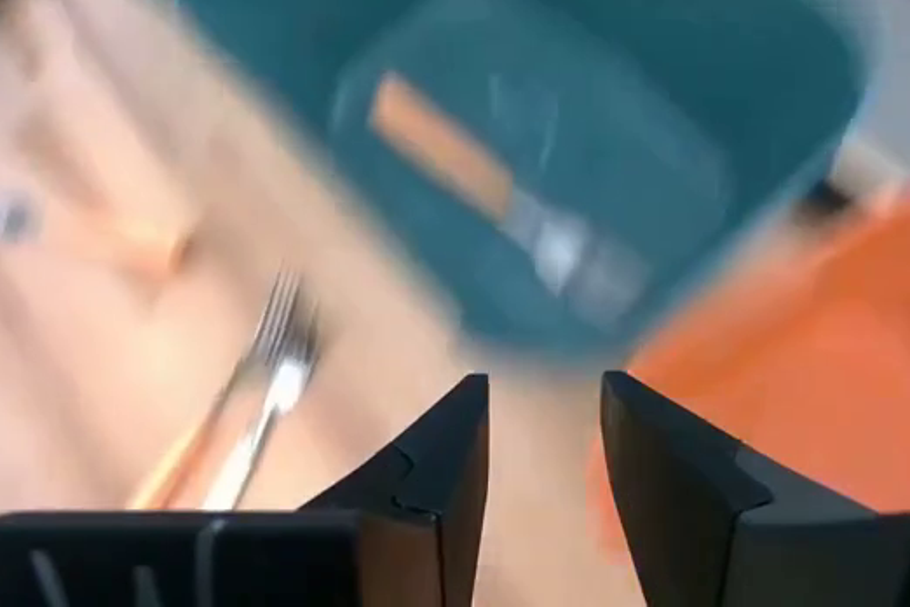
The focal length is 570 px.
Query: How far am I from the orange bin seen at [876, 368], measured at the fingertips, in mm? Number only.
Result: 238
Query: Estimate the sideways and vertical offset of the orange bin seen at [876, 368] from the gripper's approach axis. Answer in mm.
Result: right 173 / down 73
